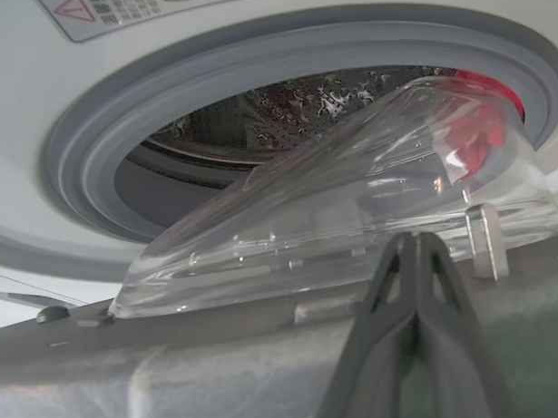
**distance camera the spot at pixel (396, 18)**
6.5 in

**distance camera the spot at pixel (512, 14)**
6.2 in

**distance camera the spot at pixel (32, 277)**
14.2 in

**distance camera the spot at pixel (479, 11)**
6.2 in

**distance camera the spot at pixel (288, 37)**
6.8 in

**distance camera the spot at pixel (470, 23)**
6.5 in

